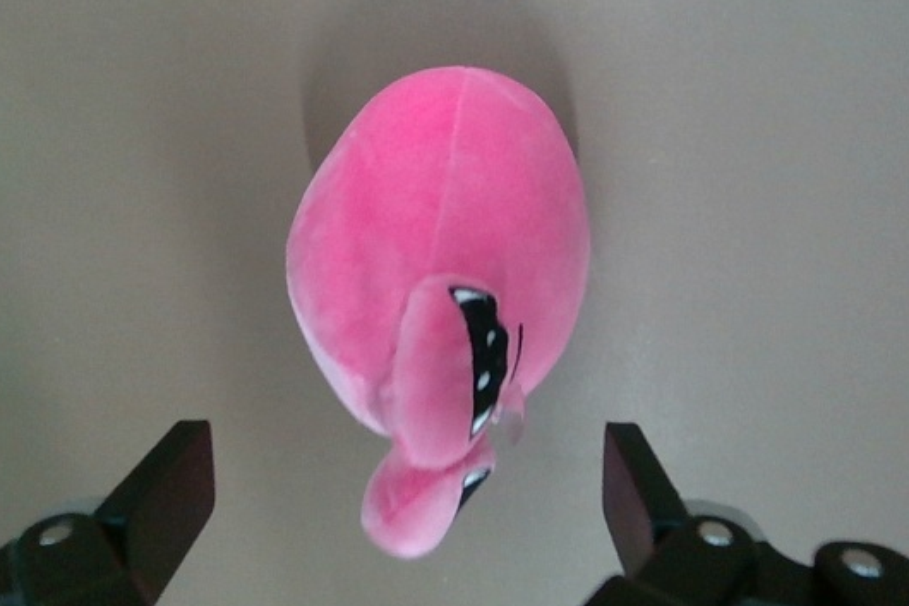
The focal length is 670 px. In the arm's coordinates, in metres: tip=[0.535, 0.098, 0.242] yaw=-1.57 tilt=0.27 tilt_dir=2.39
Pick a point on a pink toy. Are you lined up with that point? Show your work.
Pink toy: at (438, 292)
Going straight down, the gripper lands at: (448, 362)
Error right in the image ≈ -0.006 m
Error up in the image ≈ 0.019 m
Image right, in the arm's axes = (cos(yaw), sin(yaw)) = (cos(-1.57), sin(-1.57)) = (0.001, -1.000)
Image up, in the arm's axes = (-sin(yaw), cos(yaw)) = (1.000, 0.001)
Move = error right × image right + error up × image up = -0.006 × (0.001, -1.000) + 0.019 × (1.000, 0.001) = (0.019, 0.006) m
Target = tip + move = (0.535, 0.098) + (0.019, 0.006) = (0.554, 0.104) m
Distance to move = √(0.019² + 0.006²) = 0.01992 m
Lined up (within 0.02 m)? 0.01992 < 0.02, so yes
